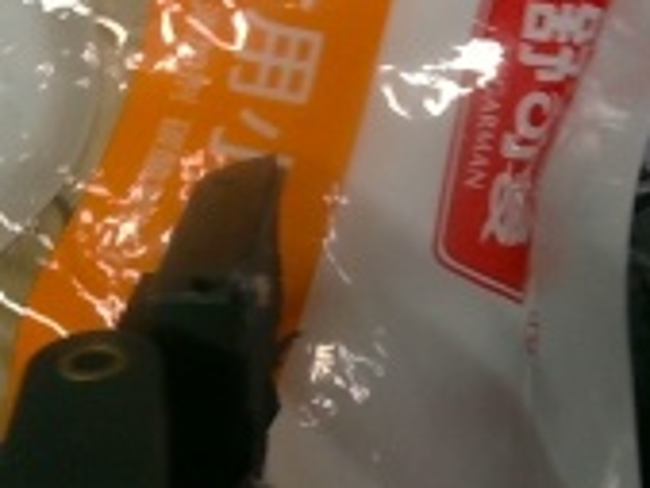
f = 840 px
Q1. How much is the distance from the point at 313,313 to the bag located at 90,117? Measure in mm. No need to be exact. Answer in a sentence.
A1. Going straight from the point at 313,313 to the bag located at 90,117 covers 50 mm.

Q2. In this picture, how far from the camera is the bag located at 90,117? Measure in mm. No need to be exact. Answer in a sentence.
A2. The distance between the camera and the bag located at 90,117 comes out to 124 mm.

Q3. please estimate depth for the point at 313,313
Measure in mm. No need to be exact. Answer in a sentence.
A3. The depth of the point at 313,313 is 98 mm.

